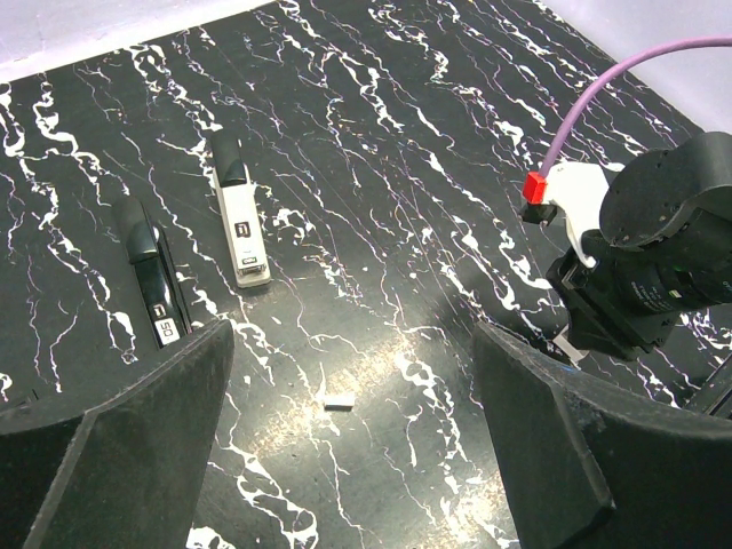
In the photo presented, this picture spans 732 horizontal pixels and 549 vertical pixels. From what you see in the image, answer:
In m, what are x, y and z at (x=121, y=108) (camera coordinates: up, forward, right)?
(0.194, 0.506, -0.269)

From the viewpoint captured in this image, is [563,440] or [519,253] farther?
[519,253]

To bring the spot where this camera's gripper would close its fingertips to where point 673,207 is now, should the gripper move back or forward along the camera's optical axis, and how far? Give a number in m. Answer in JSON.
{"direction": "forward", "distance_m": 0.075}

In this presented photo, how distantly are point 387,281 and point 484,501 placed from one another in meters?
0.212

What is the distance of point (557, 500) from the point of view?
0.288 ft

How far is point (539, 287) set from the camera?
46.8cm

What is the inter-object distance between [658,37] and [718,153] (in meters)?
0.576

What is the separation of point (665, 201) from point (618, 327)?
0.151m

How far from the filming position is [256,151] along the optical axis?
50.2 centimetres

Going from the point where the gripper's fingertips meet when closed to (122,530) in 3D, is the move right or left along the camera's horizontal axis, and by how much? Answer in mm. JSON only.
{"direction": "left", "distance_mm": 41}

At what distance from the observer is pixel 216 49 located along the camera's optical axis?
57.0 cm

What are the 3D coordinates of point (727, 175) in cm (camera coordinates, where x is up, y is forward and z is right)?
(4.8, 20.9, 17.5)

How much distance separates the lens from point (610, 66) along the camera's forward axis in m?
0.665

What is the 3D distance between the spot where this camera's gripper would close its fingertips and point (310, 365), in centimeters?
26.0

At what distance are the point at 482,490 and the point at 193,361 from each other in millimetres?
333

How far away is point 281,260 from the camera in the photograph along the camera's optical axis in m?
0.444

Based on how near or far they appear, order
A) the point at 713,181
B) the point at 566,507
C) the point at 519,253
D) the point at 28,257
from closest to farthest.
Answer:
the point at 566,507 → the point at 713,181 → the point at 28,257 → the point at 519,253

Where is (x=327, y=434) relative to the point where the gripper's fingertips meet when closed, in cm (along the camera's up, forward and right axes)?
(-11.2, 22.5, -2.3)

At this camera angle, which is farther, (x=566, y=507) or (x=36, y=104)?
(x=36, y=104)

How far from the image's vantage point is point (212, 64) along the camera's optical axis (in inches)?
21.92

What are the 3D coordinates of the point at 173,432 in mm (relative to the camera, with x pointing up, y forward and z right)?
(-35, 102, -42)

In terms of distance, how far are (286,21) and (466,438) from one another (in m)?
0.576

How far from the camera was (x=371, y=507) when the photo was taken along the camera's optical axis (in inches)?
13.93

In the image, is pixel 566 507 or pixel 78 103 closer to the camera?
pixel 566 507

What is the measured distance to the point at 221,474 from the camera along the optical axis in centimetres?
35.1

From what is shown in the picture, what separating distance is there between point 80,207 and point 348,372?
31.1 cm

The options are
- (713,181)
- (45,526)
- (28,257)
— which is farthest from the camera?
(28,257)
